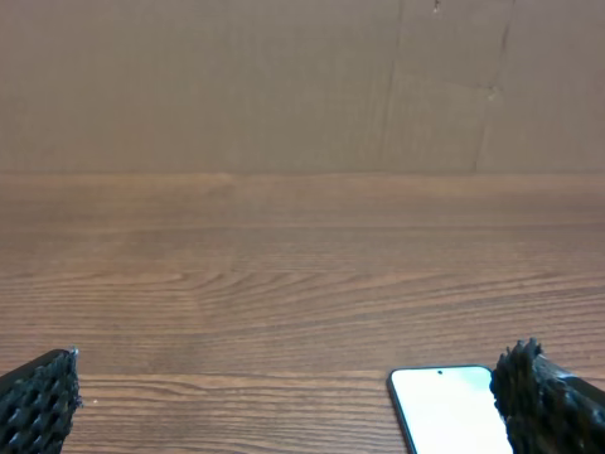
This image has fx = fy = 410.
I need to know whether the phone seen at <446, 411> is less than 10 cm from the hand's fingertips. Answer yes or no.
no
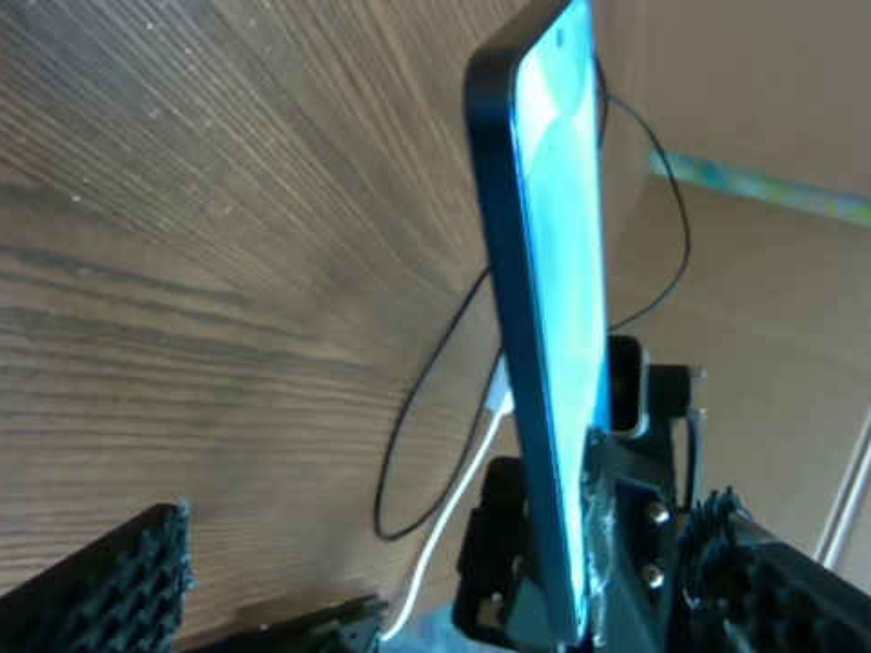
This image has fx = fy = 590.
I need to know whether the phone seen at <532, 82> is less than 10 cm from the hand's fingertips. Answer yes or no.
yes
